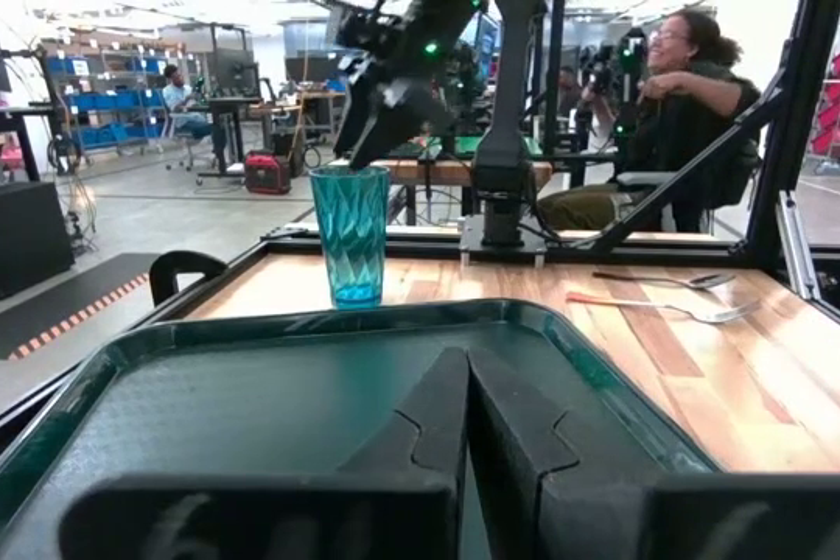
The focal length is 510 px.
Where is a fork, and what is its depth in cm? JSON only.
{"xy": [733, 313], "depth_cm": 54.6}
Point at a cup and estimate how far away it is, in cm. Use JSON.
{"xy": [349, 192], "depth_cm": 51.1}
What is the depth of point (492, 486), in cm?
8.1
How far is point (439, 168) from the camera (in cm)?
146.1
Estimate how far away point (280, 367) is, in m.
0.456
